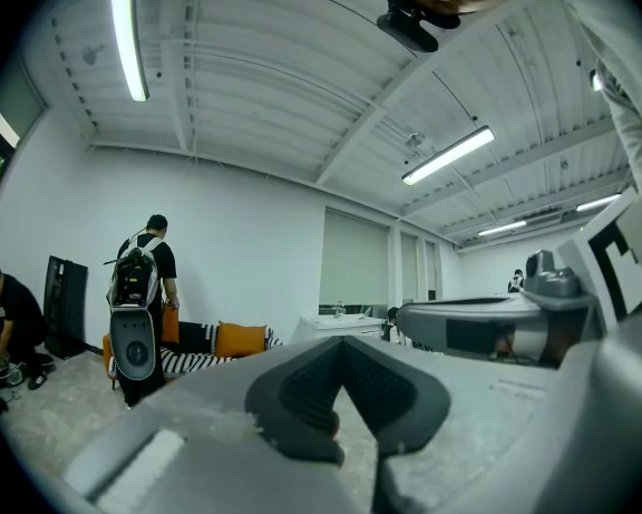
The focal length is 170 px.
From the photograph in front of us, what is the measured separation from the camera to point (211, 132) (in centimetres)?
157.0

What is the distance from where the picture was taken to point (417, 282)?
10.868 ft

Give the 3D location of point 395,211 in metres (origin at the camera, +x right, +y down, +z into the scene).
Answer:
(1.375, -0.858, 2.884)

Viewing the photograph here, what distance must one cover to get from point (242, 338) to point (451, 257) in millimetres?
5071

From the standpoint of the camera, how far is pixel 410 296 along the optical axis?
10.364 feet

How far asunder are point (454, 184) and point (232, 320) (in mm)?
3574

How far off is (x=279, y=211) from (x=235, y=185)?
26.31 inches

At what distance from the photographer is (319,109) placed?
1.327m

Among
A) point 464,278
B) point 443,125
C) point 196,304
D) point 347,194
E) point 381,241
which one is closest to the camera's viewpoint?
point 443,125

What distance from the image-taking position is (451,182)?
2004 millimetres

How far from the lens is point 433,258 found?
3.729 metres

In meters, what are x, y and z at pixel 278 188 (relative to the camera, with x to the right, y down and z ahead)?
(-0.609, -0.942, 2.228)

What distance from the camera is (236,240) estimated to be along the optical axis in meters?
1.924

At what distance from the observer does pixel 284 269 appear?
83.01 inches

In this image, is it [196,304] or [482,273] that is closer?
[196,304]

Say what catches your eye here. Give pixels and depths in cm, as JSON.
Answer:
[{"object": "orange sofa", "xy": [237, 338], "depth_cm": 154.1}]

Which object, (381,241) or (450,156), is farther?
(381,241)

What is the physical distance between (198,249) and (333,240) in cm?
181.4
